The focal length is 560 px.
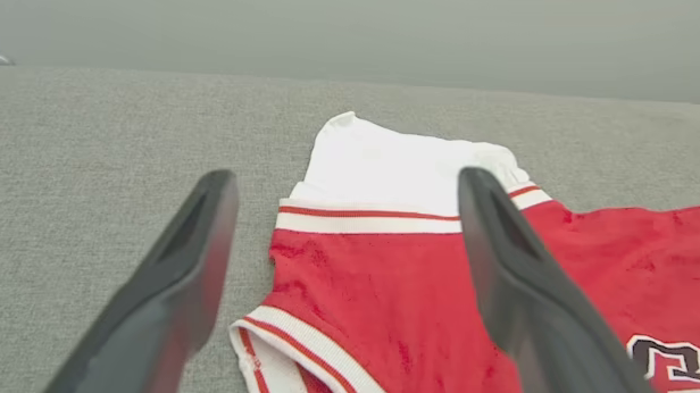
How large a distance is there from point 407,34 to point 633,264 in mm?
417

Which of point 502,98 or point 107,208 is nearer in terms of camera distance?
point 107,208

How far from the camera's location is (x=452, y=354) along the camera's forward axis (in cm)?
23.8

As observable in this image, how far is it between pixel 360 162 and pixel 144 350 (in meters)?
0.257

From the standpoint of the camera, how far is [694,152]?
42.7 centimetres

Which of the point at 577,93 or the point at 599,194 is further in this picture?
the point at 577,93

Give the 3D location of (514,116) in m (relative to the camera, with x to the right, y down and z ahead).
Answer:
(0.125, -0.062, 0.428)

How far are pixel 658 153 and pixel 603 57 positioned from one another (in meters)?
0.311

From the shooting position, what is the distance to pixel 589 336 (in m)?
0.075

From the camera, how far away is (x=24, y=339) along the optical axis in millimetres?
215

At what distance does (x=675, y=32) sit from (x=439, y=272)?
57.8 centimetres

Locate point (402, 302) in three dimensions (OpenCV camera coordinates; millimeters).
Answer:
(23, 47, 253)

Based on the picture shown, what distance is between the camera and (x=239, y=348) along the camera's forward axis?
22.7 centimetres

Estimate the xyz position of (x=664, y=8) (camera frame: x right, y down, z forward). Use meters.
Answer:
(0.368, -0.220, 0.643)

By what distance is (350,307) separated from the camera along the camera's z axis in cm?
24.7

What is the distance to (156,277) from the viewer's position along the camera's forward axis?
0.267 ft

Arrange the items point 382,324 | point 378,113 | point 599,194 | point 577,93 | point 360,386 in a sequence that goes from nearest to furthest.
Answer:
1. point 360,386
2. point 382,324
3. point 599,194
4. point 378,113
5. point 577,93

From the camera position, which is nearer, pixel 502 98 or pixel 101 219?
pixel 101 219

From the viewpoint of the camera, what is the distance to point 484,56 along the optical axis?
26.11 inches

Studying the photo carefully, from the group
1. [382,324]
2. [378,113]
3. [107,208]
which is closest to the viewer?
[382,324]

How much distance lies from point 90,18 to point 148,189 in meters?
0.403

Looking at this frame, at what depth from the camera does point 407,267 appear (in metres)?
0.265

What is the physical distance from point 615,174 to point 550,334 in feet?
1.108
